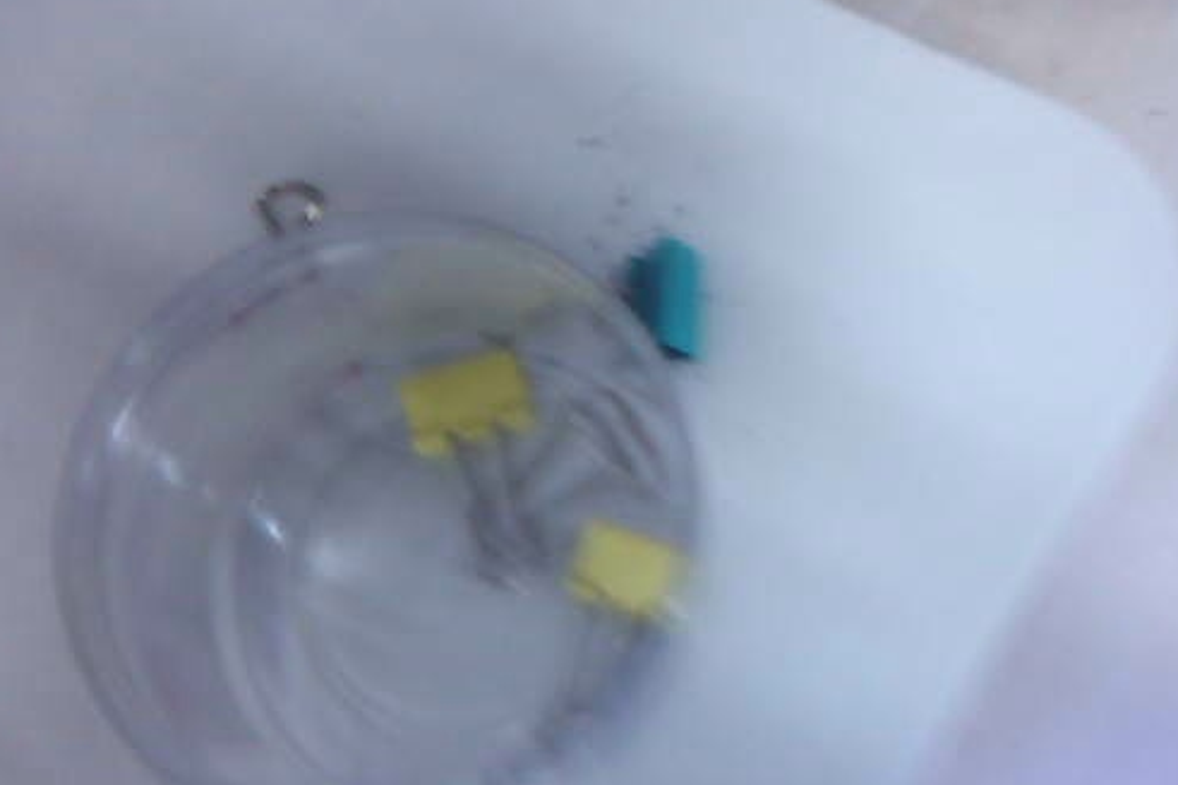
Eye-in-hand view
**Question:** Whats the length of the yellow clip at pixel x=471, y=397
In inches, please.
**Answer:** 1.1

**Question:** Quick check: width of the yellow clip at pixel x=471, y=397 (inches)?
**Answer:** 0.7

